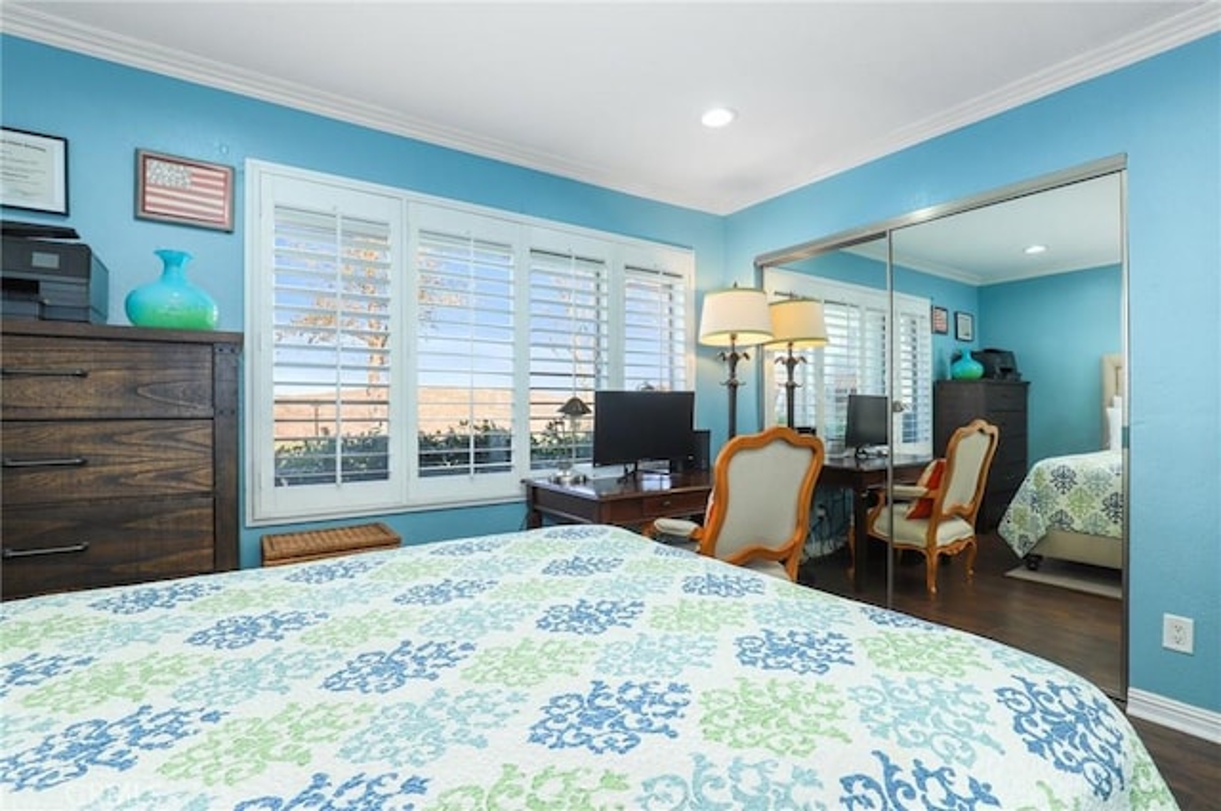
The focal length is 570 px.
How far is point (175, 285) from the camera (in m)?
2.02
